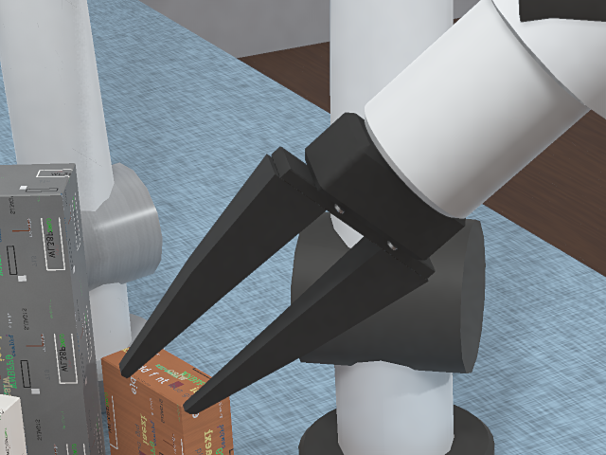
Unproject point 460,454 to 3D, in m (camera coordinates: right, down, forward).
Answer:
(0.110, 0.158, 1.407)

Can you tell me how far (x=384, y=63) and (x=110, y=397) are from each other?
27.8 cm

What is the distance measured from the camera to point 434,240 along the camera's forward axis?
842 millimetres

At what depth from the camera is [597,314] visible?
65.79 inches

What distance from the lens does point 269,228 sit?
0.825m

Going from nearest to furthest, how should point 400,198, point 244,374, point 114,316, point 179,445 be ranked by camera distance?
1. point 400,198
2. point 244,374
3. point 179,445
4. point 114,316

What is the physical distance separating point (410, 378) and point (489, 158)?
0.582 metres

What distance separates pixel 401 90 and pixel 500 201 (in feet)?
10.120

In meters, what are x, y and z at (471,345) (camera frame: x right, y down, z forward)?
(0.114, 0.080, 1.370)

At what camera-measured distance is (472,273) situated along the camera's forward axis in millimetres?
1358

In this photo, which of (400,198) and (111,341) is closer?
(400,198)

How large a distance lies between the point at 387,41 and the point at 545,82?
52.5 cm

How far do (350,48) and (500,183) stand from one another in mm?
512

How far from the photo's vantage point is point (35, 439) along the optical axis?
4.253 ft

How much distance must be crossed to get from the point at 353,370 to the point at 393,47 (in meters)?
0.226

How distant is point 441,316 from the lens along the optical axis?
1.323 meters

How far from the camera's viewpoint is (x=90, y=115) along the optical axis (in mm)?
1505

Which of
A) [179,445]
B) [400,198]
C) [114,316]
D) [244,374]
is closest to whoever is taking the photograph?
[400,198]

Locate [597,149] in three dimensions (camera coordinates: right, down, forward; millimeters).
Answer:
(597, -158, 4089)

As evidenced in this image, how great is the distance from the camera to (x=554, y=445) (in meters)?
1.480

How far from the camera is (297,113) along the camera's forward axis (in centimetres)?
213.6

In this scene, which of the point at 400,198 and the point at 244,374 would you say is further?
the point at 244,374

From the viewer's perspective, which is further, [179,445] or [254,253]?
[179,445]
